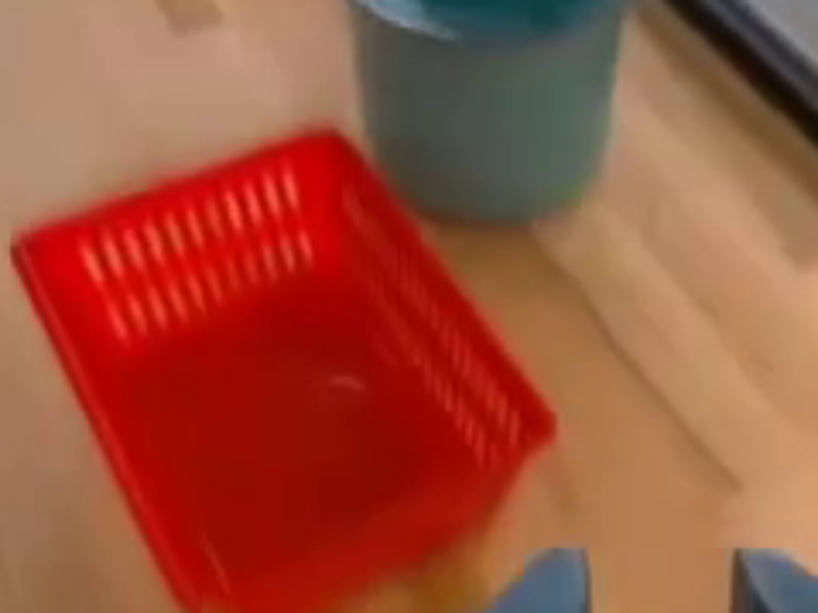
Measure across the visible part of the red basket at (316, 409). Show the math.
True size: about 11.3 cm
Edge pixels: (107, 454), (453, 281)
Size in pixels = sqrt((453 - 107)^2 + (454 - 281)^2) = 387 px
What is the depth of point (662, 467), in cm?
37.7
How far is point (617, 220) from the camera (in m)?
0.441
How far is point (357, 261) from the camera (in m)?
0.398
